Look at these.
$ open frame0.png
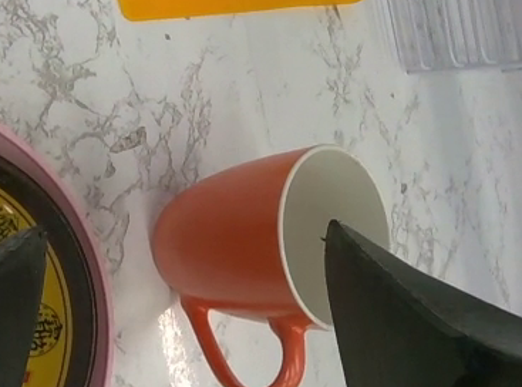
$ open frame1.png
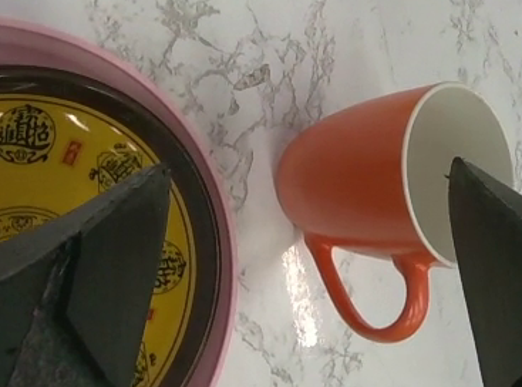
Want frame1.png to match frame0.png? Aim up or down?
up

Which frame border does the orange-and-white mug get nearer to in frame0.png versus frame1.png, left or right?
left

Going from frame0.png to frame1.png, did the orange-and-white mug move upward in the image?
yes

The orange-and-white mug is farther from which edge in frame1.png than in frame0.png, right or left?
left

